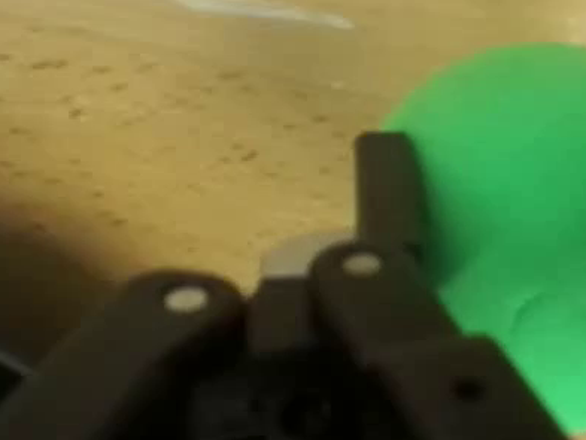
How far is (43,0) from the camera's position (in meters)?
0.219

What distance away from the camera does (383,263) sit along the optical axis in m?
0.127

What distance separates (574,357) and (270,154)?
9.3 centimetres

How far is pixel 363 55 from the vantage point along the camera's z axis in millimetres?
214

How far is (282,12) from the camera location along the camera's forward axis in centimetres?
21.2

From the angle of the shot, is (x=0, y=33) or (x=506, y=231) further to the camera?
(x=0, y=33)

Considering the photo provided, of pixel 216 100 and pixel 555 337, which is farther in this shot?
pixel 216 100

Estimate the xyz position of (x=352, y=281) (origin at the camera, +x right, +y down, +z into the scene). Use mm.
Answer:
(7, 7, 123)

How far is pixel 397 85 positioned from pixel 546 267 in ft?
0.248

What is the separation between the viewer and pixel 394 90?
21.6cm

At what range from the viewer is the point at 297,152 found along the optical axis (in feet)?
0.744

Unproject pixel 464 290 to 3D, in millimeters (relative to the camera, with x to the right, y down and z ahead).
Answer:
(24, 10, 152)

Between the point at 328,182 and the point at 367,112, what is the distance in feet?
0.060

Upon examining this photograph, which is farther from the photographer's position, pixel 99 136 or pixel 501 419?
pixel 99 136

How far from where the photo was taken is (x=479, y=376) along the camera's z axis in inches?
3.80

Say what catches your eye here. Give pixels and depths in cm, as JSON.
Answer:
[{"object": "green ball", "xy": [547, 294], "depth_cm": 15.0}]

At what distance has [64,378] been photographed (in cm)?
10.7
